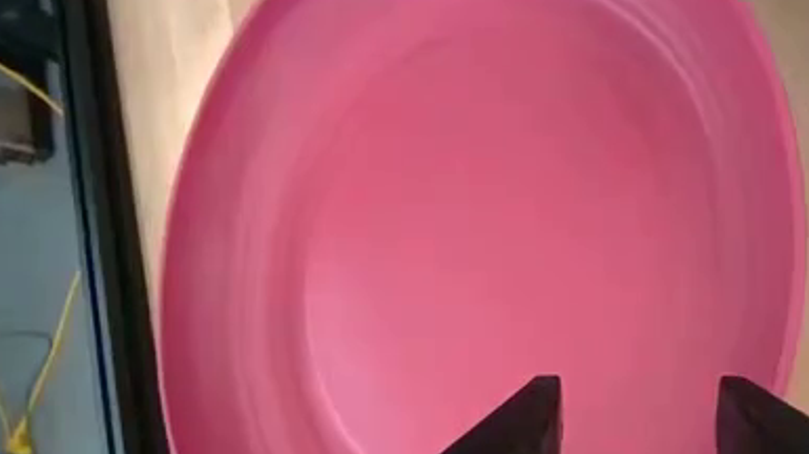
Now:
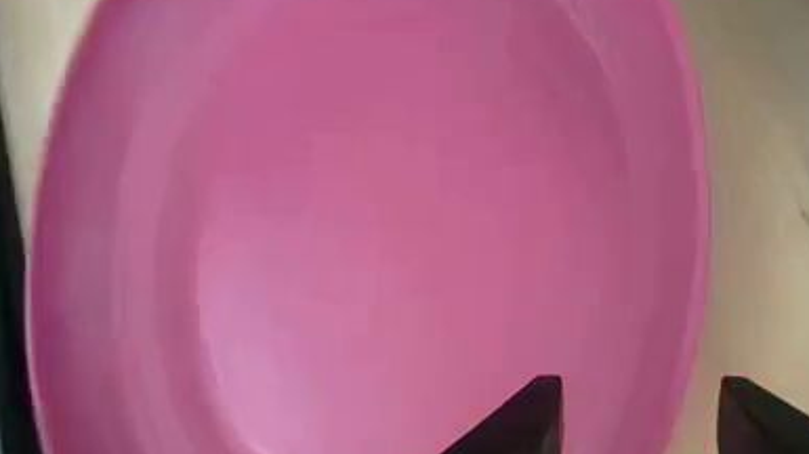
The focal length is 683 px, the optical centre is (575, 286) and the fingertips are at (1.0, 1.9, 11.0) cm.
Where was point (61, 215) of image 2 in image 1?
[190, 227]
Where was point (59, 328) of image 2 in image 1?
[183, 334]
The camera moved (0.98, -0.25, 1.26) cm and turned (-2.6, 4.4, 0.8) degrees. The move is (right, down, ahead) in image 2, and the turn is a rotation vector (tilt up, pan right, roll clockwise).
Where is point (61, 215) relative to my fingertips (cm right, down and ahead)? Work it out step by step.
In image 1: (190, 227)
Lens distortion: small
With the camera's turn undone = (190, 227) rotated by (2.6, -4.4, -0.8) degrees = (114, 198)
Parallax in x = 114 - 61 = 53 px
Pixels from centre = 114 - 575 = -461 px
Depth = (focal length * move right - pixels from centre * move ahead) / parallax = (683 * 0.98 - (-461) * 1.26) / 53 = (669.34 - (-580.86)) / 53 = 1250.2 / 53 = 23.6 cm
Right of the camera ~ -18.0 cm
Down from the camera ~ -2.5 cm
Offset = (right, down, depth) - fingertips = (-18.0, -2.5, 23.6) - (1.0, 1.9, 11.0) = (-19.0, -4.4, 12.6) cm
Between the fingers? no
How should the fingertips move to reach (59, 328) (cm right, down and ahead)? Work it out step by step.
In image 1: (183, 334)
Lens distortion: small
With the camera's turn undone = (183, 334) rotated by (2.6, -4.4, -0.8) degrees = (112, 311)
Parallax in x = 112 - 59 = 53 px
Pixels from centre = 112 - 575 = -463 px
Depth = (focal length * move right - pixels from centre * move ahead) / parallax = (683 * 0.98 - (-463) * 1.26) / 53 = (669.34 - (-583.38)) / 53 = 1252.72 / 53 = 23.6 cm
Right of the camera ~ -18.1 cm
Down from the camera ~ 1.5 cm
Offset = (right, down, depth) - fingertips = (-18.1, 1.5, 23.6) - (1.0, 1.9, 11.0) = (-19.1, -0.4, 12.6) cm
Between the fingers? no
